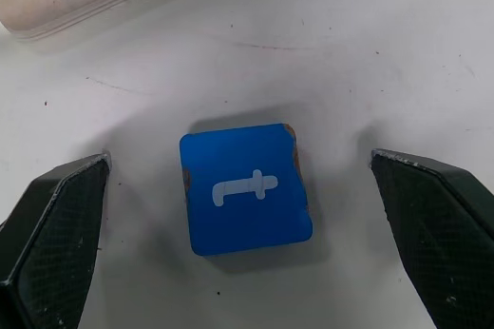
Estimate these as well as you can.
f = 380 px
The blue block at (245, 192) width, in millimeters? 29 mm.
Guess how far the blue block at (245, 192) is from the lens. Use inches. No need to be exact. 4 in.
